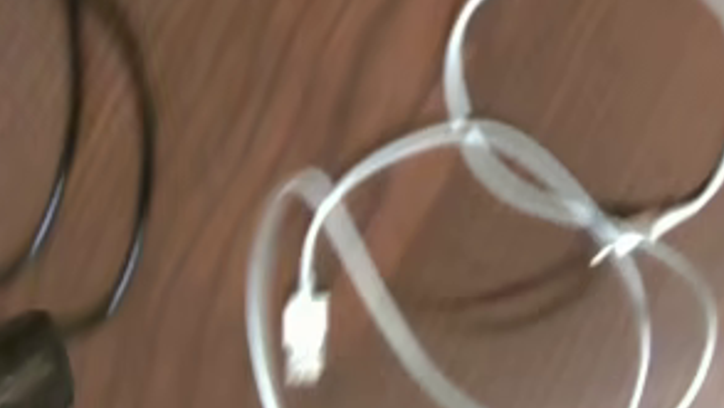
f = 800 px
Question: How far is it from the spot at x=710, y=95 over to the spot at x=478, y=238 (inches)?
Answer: 3.7 inches

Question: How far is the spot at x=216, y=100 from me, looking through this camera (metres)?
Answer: 0.304 metres

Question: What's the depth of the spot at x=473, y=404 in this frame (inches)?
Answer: 11.2 inches

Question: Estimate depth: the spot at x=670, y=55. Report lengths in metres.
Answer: 0.262 metres

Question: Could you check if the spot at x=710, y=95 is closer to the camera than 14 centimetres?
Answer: no

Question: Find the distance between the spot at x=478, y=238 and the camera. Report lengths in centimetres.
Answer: 28.2 centimetres

